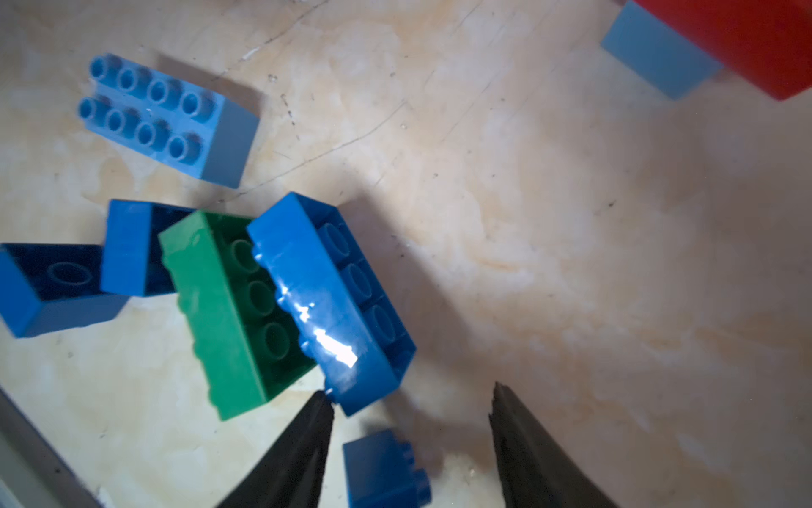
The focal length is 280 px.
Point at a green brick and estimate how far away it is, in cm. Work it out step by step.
Pixel: (246, 334)
Edges: (189, 215), (270, 399)
Size in pixels = √((270 - 189)² + (399 - 215)²) = 201 px
Real size ≈ 6.4 cm
Distance = focal length × real size / size in pixels = 280 × 6.4 / 201 = 8.9 cm
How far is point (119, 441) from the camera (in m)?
0.141
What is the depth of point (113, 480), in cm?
14.1
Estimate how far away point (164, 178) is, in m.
0.139
